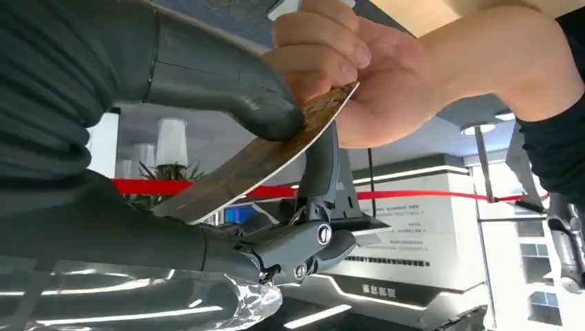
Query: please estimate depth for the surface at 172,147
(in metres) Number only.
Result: 2.691
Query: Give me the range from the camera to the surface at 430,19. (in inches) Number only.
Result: 15.3
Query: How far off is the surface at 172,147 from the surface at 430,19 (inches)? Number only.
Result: 103.4
